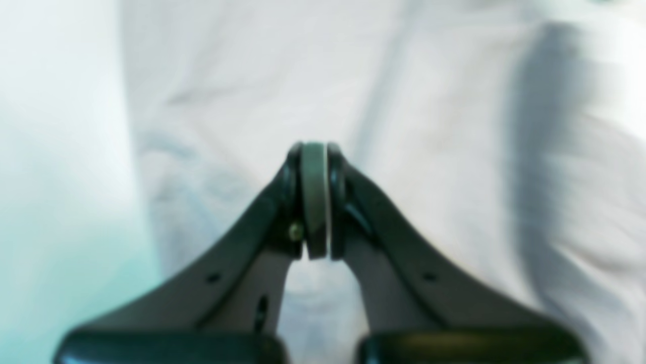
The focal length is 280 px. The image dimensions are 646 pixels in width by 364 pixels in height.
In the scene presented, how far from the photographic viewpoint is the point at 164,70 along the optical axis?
0.698 ft

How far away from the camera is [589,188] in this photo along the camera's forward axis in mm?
194

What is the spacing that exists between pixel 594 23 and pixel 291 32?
0.833ft

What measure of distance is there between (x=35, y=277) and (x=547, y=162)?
0.359 meters

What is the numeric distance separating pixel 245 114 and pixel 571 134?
243 mm

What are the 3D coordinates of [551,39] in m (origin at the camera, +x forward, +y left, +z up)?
(0.224, -0.186, 0.117)

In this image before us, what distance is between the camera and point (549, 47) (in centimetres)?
22.2

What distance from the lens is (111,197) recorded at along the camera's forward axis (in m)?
0.192

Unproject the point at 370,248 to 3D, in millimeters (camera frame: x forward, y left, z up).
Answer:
(75, -13, -18)

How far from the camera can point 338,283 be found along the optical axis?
178 millimetres

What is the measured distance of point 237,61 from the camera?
0.216m

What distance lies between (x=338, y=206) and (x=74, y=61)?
0.841 feet

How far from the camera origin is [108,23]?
0.222 m

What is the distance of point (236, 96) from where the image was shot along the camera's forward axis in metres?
0.209

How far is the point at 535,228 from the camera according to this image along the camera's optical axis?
18.7cm

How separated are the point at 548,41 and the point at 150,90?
31.9cm

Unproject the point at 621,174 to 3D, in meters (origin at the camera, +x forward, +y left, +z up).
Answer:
(0.196, -0.215, 0.006)

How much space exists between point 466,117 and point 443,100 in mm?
21

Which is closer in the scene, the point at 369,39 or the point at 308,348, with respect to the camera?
the point at 308,348
